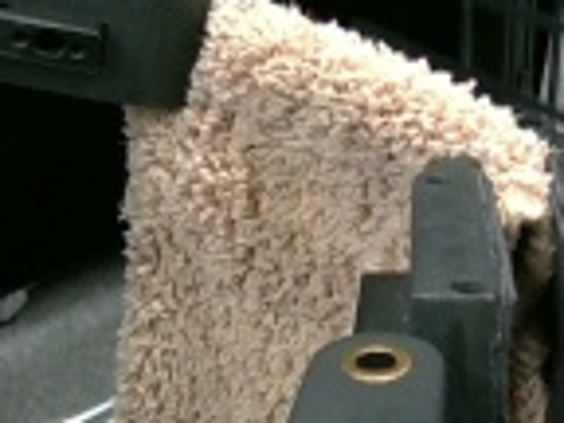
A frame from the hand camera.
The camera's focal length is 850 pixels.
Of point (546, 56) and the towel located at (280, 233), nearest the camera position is the towel located at (280, 233).
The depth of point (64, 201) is 156 cm.
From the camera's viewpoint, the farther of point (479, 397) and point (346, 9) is point (346, 9).
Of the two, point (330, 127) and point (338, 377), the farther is point (330, 127).
